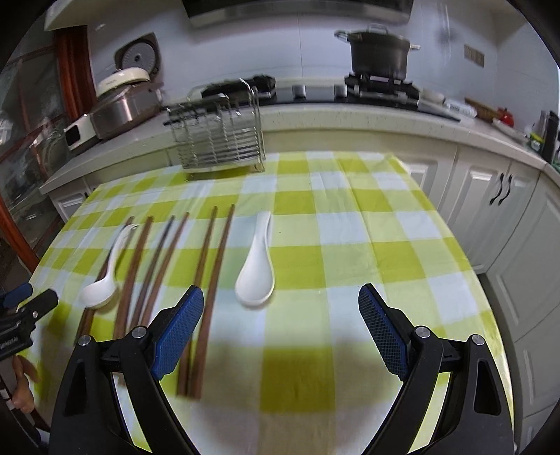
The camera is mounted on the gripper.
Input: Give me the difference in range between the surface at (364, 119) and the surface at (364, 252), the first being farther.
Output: Along the optical axis, the surface at (364, 119) is offset behind the surface at (364, 252) by 5.4 inches.
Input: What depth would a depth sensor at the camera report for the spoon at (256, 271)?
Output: The picture puts the spoon at (256, 271) at a depth of 8.3 inches.
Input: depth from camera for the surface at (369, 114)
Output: The picture puts the surface at (369, 114) at a depth of 14.1 inches.
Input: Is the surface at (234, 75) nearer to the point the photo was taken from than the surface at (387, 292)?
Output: No.
